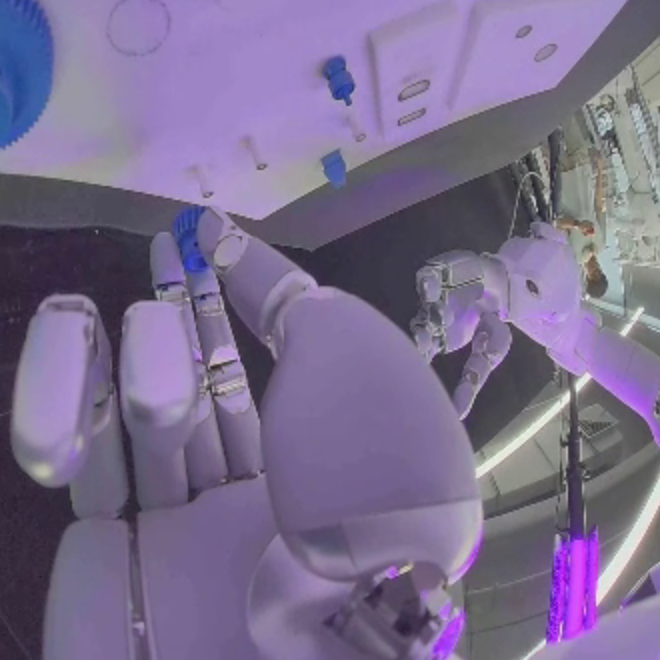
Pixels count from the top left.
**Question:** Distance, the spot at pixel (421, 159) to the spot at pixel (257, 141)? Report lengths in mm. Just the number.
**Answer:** 260

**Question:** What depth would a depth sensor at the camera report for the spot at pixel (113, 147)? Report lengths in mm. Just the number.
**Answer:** 94

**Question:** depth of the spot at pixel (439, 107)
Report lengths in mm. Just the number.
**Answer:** 195

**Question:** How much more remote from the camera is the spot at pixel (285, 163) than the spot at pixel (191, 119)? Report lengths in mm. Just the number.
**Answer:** 100

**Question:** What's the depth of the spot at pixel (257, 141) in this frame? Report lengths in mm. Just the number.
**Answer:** 162

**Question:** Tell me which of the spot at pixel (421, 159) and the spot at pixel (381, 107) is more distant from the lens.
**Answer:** spot at pixel (421, 159)

